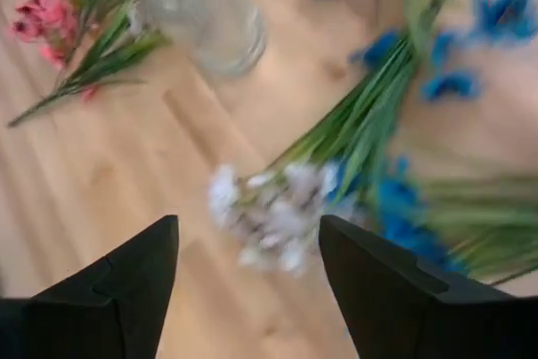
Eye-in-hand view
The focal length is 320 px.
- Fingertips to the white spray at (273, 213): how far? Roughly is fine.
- Approximately 10 centimetres.
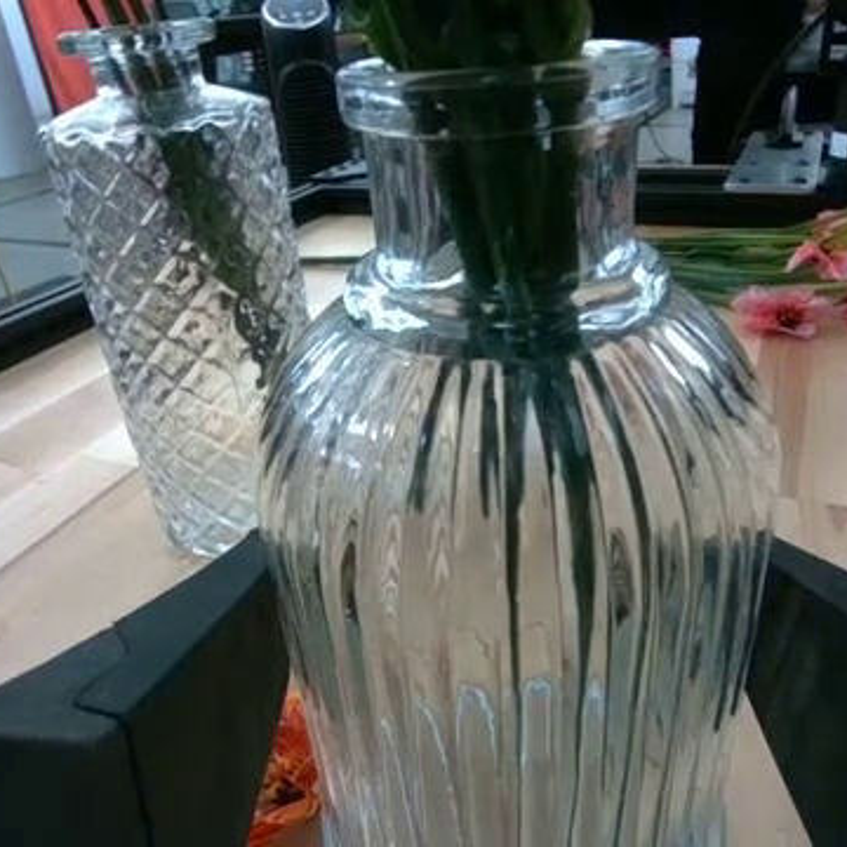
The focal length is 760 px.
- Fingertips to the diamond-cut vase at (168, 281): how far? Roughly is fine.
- Approximately 12 centimetres.
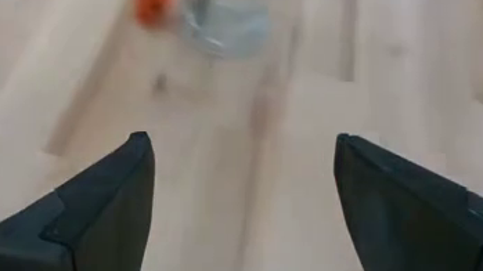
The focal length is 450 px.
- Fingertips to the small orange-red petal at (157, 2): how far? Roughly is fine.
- Approximately 23 centimetres.
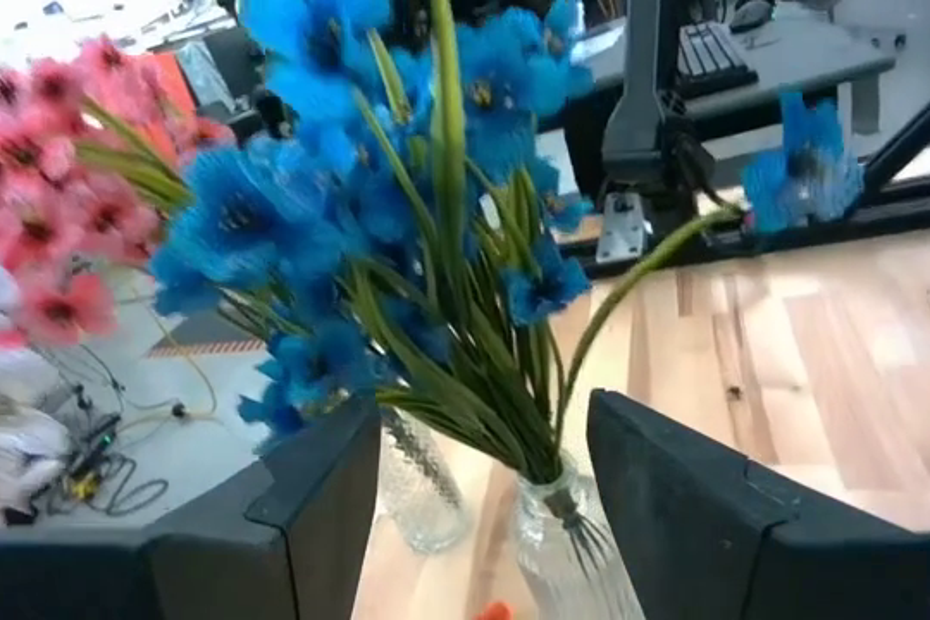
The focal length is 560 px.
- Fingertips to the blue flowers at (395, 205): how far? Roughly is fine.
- Approximately 7 centimetres.
